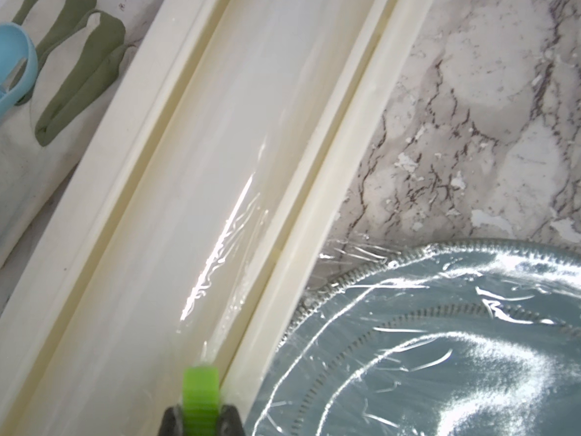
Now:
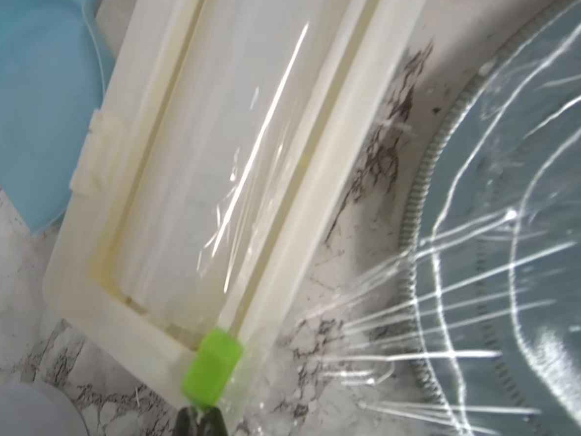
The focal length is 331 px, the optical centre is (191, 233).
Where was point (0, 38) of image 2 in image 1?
out of view
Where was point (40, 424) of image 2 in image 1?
out of view
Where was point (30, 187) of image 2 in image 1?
out of view
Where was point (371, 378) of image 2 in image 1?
out of view
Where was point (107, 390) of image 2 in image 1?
out of view
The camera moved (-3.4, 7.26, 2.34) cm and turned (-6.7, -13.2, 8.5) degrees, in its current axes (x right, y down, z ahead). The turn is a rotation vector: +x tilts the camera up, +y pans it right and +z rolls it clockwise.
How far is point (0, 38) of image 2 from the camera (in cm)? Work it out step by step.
In image 1: out of view, so can't triangulate
Depth by eye ≈ 22.7 cm
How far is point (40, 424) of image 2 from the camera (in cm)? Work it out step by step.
In image 1: out of view, so can't triangulate
Depth by eye ≈ 19.6 cm
